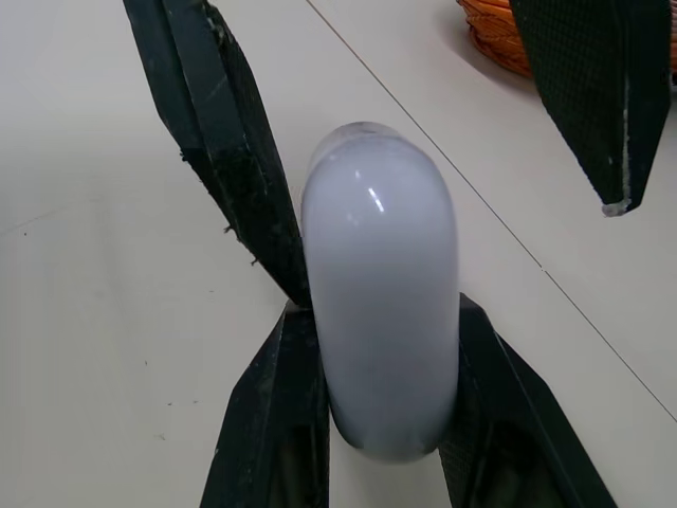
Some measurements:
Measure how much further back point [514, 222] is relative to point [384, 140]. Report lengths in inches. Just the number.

8.1

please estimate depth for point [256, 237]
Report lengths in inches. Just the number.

2.8

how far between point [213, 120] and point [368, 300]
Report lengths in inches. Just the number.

1.5

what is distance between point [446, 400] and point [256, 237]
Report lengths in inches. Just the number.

1.6

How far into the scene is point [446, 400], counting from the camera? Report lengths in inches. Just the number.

2.5

